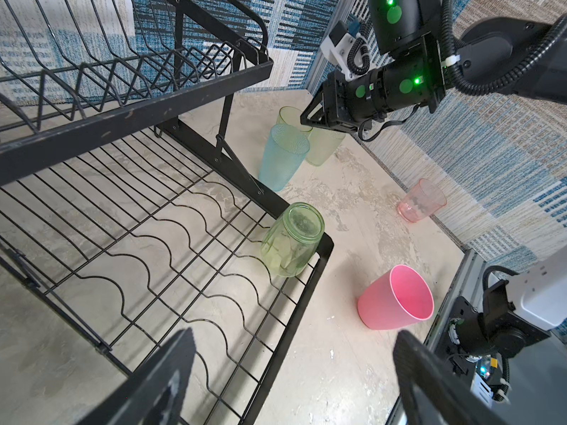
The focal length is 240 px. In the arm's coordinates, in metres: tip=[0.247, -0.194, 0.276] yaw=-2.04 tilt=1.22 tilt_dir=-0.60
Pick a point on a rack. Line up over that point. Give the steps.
Rack: pixel (125, 221)
Going straight down, the gripper lands at: (212, 403)
Offset right in the image ~ -0.162 m
Offset up in the image ~ 0.188 m
Image right, in the arm's axes = (cos(yaw), sin(yaw)) = (cos(-2.04), sin(-2.04)) = (-0.452, -0.892)
Image up, in the arm's axes = (-sin(yaw), cos(yaw)) = (0.892, -0.452)
Move = offset right * image right + offset up * image up = -0.162 * (-0.452, -0.892) + 0.188 * (0.892, -0.452) = (0.241, 0.060) m
Target = tip + move = (0.247, -0.194) + (0.241, 0.060) = (0.488, -0.134) m
Distance to move = sqrt(0.241**2 + 0.060**2) = 0.248 m
Lined up already (within 0.02 m)? 0.248 >= 0.02, so no
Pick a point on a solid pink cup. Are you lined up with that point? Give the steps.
Solid pink cup: pixel (395, 303)
Going straight down, the gripper lands at: (212, 403)
Offset right in the image ~ 0.225 m
Offset up in the image ~ 0.105 m
Image right, in the arm's axes = (cos(yaw), sin(yaw)) = (cos(-2.04), sin(-2.04)) = (-0.452, -0.892)
Image up, in the arm's axes = (-sin(yaw), cos(yaw)) = (0.892, -0.452)
Move = offset right * image right + offset up * image up = 0.225 * (-0.452, -0.892) + 0.105 * (0.892, -0.452) = (-0.008, -0.248) m
Target = tip + move = (0.247, -0.194) + (-0.008, -0.248) = (0.239, -0.442) m
Distance to move = sqrt((-0.008)**2 + (-0.248)**2) = 0.248 m
Lined up (within 0.02 m)? 0.248 >= 0.02, so no
